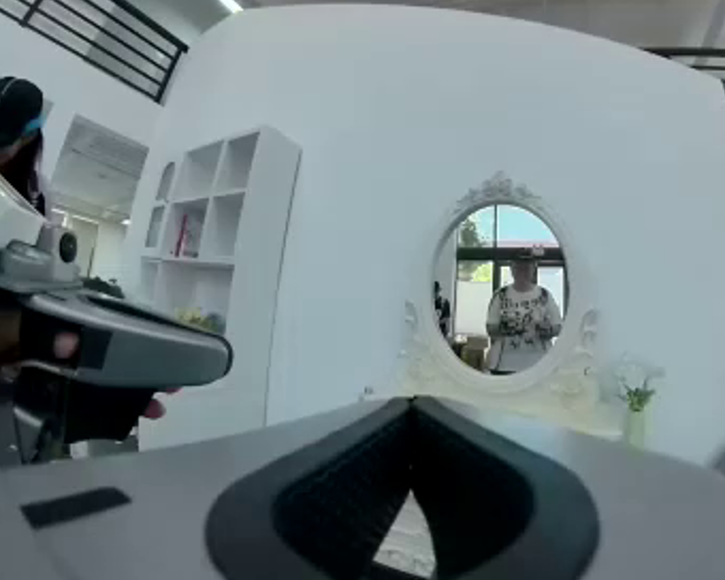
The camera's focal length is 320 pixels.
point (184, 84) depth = 2.52 m
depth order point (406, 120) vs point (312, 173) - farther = point (312, 173)
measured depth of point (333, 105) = 1.47 m
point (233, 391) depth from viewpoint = 1.39 m
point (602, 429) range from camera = 0.70 m
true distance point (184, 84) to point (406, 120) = 2.58 m
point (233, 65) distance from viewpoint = 2.10 m
